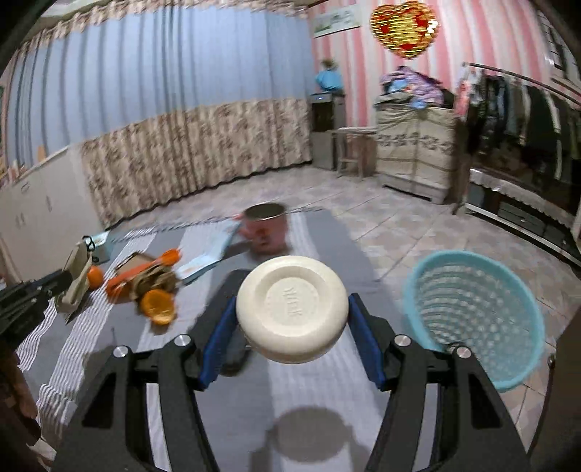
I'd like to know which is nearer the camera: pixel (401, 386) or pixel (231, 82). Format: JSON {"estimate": "pixel (401, 386)"}
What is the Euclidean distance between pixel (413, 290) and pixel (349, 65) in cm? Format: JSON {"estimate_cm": 296.7}
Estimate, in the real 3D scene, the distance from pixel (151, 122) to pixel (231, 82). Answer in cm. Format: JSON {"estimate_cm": 98.9}
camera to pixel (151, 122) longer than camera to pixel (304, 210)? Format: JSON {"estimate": true}
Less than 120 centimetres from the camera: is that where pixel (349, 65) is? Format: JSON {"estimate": false}
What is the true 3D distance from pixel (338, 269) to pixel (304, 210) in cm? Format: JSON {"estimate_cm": 21.9}
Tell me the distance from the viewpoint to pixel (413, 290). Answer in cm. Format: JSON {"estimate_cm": 24.7}
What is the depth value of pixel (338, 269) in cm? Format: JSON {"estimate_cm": 32.4}
